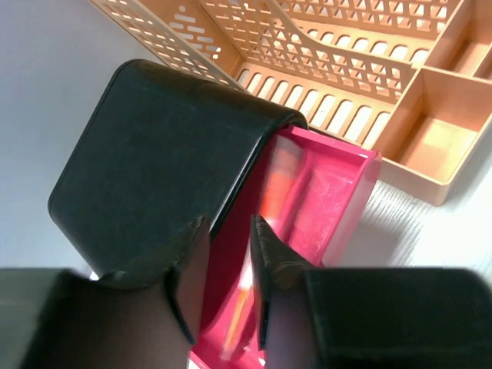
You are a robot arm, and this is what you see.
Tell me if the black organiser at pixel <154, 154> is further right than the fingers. No.
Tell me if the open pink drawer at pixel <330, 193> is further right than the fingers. Yes.
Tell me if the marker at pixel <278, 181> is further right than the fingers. Yes.
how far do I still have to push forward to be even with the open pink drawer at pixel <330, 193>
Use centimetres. 4.9 centimetres.
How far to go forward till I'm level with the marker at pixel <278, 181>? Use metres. 0.058 metres.
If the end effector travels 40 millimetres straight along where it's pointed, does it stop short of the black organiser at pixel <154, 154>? Yes.
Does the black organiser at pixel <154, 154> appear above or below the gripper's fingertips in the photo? Above.
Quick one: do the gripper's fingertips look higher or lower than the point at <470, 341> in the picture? Higher.
